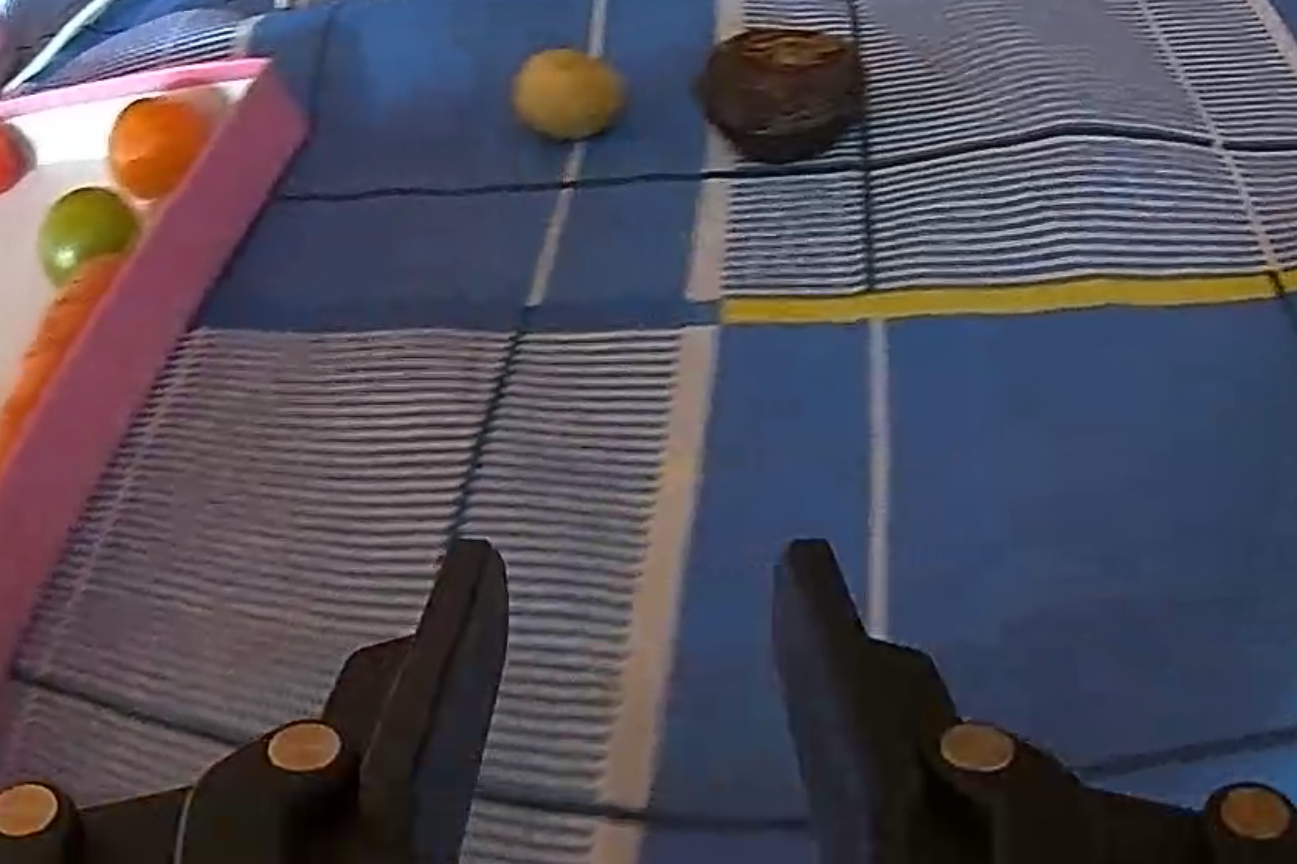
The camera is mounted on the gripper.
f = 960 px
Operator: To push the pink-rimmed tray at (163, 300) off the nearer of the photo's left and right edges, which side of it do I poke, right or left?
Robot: Right.
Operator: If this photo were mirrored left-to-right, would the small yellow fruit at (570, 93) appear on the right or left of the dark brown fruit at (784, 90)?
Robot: Right.
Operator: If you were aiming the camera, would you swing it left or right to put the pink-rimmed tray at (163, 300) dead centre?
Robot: Left.
